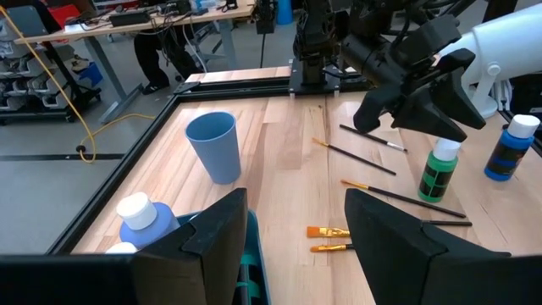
Prompt: If the small teal-banded bottle located at (517, 139) and the blue cup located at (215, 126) traded places, would the blue cup then be on the left or right of the small teal-banded bottle located at (517, 139) in the photo? Return JSON.
Response: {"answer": "right"}

Prompt: Scanning the photo bottom row first and moving up, which gets encountered later, the blue paint bottle located at (149, 223) or the blue cup? Return JSON.
Response: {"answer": "the blue cup"}

Prompt: Is it false that the white cap located at (136, 210) is smaller than the blue cup in real life? Return JSON.
Response: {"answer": "no"}

Prompt: Looking at this photo, which side of the white cap located at (136, 210) holds the small teal-banded bottle located at (517, 139), right or left? Return JSON.
Response: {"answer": "right"}

Prompt: Which of the white cap located at (136, 210) or the blue cup would be the wrong answer to 'which is bigger in real life?'
Return JSON.
Response: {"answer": "the white cap"}

Prompt: Which side should I shove the blue paint bottle located at (149, 223) from, right or left, so it slides out of the frame across the closer side edge? Return JSON.
Response: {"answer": "right"}

